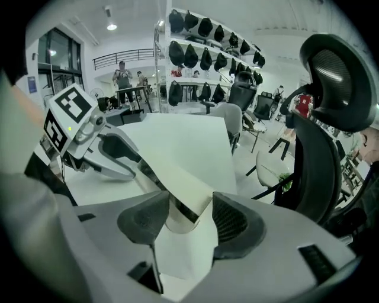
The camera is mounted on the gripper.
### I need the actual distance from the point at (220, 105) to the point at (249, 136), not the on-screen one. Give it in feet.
Just about 5.0 ft.

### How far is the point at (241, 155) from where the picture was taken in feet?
Roughly 4.7 ft from the viewpoint.

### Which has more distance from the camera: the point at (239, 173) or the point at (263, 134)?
My answer is the point at (263, 134).

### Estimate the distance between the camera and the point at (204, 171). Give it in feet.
Roughly 0.7 ft.

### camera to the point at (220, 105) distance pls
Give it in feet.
It's roughly 3.1 ft from the lens.

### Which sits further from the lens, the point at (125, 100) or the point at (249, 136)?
That's the point at (125, 100).

